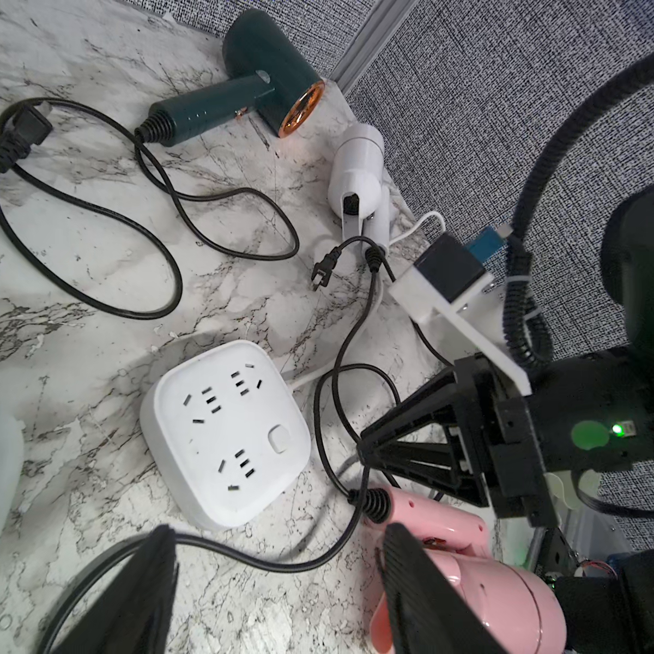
**is the white socket block near (224, 423) down or up from the black plug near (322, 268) in the photo? one word answer**
down

**Is the white socket block near (224, 423) too wide for a parallel gripper with a 22 centimetres stroke? Answer yes or no.**
No.

**Thinking about the black plug, would the white socket block near (224, 423) need to go farther away from the camera or closer to the camera to end up in the same spot?**
farther

**To get the white socket block near (224, 423) to the horizontal middle of the wrist-camera image, which way does it need to be moved sideways?**
right

